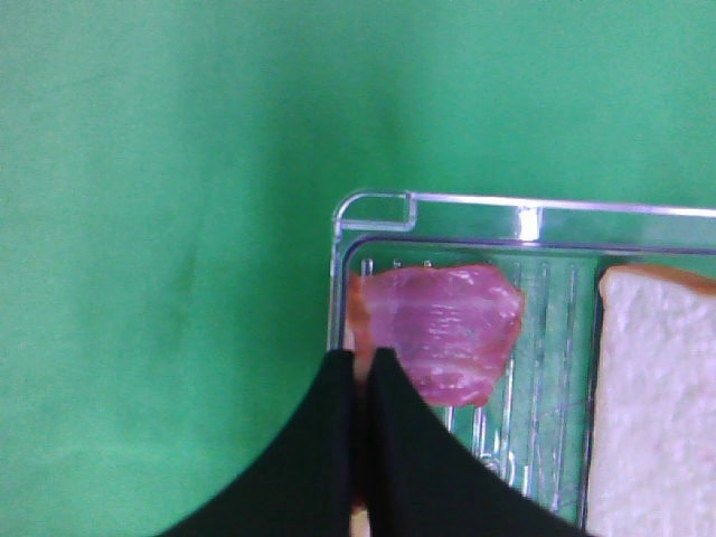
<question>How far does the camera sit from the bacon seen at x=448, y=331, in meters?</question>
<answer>0.192 meters</answer>
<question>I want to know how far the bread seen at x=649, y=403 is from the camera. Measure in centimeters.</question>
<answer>18.0 centimeters</answer>
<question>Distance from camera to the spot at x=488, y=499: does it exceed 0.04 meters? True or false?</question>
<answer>true</answer>
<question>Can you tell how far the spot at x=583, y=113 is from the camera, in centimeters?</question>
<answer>20.4 centimeters</answer>
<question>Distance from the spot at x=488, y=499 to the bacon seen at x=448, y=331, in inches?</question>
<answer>5.0 inches</answer>
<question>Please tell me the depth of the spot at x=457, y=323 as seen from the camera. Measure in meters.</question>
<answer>0.192 meters</answer>
